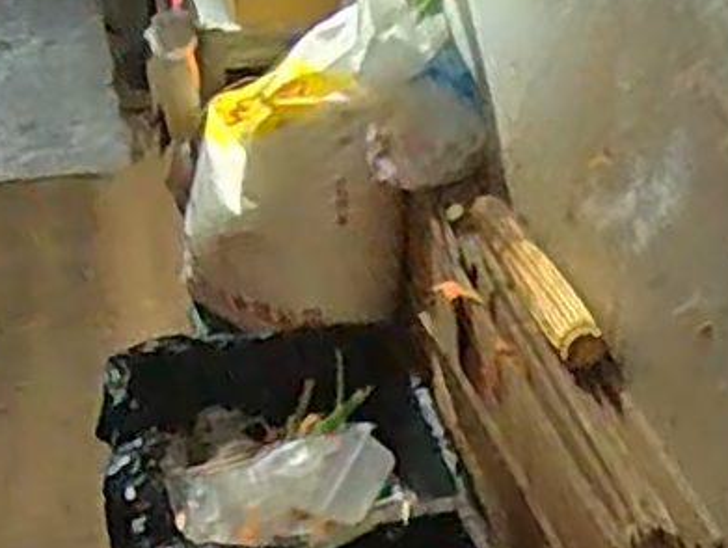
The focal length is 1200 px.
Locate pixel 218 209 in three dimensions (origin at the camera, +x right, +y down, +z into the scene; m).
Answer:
(-0.199, -0.088, 1.636)

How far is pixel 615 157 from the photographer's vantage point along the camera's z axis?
115.1cm

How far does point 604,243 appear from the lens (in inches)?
46.47

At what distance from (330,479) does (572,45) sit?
56.2 cm

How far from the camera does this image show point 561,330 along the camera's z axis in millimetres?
1161

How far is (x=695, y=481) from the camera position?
1044 mm

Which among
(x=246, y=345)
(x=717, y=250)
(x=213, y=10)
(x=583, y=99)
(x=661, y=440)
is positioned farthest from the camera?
(x=213, y=10)

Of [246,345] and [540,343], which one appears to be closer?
[540,343]

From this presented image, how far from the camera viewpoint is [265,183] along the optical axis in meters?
1.591

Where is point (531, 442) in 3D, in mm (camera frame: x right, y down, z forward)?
(164, 166, 1189)

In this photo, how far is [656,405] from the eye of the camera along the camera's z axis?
1094mm

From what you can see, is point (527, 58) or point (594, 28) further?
point (527, 58)

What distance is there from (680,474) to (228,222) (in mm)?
777

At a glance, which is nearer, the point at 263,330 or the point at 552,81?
the point at 552,81

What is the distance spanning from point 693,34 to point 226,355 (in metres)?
0.780

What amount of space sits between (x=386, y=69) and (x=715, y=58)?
0.594 meters

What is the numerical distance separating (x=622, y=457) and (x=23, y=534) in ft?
3.609

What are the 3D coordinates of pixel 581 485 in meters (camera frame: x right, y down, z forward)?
(0.202, 0.197, 1.129)

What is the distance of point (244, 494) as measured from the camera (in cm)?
140.8

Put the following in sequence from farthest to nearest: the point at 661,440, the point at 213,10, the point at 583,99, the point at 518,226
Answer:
the point at 213,10, the point at 518,226, the point at 583,99, the point at 661,440

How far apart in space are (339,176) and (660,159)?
22.70 inches

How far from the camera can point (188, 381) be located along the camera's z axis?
1.537 meters

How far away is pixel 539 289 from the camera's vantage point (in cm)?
120.7
